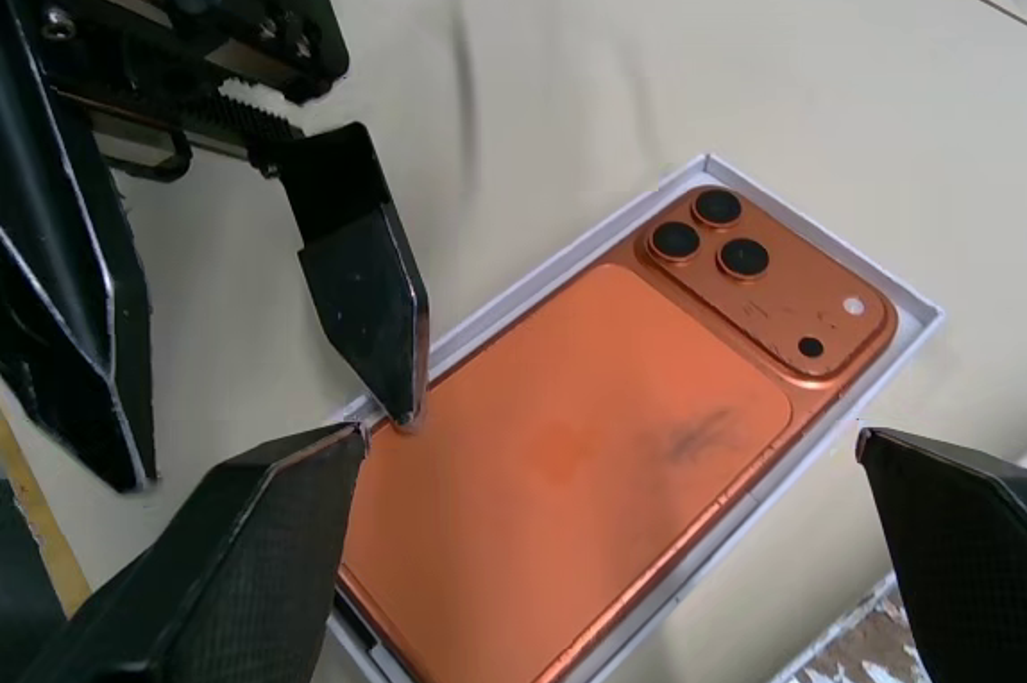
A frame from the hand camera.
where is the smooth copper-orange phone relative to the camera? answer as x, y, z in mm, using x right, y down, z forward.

3, 21, 166

